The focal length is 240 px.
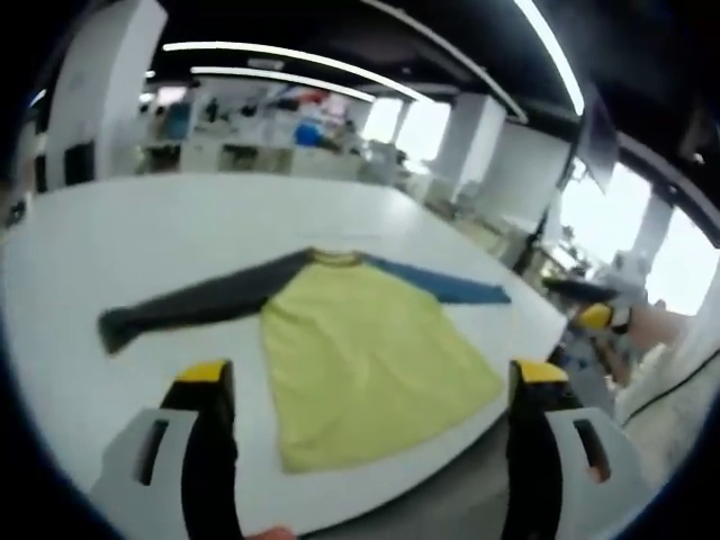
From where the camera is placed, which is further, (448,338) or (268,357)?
(448,338)

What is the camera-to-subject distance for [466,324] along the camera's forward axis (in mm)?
470

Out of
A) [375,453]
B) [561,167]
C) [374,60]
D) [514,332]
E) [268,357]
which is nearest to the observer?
[375,453]

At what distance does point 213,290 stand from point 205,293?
1.5cm

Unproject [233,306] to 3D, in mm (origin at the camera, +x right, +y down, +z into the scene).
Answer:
(-210, 67, 323)

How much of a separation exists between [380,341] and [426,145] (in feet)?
21.530

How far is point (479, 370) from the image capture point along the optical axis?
0.358m

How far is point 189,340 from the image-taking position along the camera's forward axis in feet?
0.819

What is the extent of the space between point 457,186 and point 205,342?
4.526m

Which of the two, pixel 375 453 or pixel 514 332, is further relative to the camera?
pixel 514 332

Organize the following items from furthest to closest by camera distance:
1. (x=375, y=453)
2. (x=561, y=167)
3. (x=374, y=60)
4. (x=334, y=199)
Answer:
1. (x=374, y=60)
2. (x=561, y=167)
3. (x=334, y=199)
4. (x=375, y=453)

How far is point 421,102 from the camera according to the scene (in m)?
5.738

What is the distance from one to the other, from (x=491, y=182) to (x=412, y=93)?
322.2 cm

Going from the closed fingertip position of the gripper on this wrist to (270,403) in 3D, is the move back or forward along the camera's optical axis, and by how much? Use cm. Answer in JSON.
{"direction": "forward", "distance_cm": 10.4}

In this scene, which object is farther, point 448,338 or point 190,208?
point 190,208

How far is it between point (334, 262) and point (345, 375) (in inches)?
10.86

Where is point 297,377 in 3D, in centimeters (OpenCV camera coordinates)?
(-9.1, 14.5, 27.0)

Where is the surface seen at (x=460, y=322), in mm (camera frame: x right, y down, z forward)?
(193, 125, 472)

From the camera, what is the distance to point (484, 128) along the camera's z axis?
3.707 m

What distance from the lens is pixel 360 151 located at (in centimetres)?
268.9

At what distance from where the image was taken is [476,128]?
367.6 centimetres

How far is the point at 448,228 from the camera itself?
40.52 inches

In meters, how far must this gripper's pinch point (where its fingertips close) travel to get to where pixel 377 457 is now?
0.187

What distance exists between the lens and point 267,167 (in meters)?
4.061

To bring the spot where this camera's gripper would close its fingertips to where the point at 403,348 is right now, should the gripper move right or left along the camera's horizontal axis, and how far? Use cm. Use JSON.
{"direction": "right", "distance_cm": 5.7}

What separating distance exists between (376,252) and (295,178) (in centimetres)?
66.7

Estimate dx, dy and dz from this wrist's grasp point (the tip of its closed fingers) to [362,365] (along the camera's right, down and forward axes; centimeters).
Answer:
(-0.7, 9.2, 19.2)
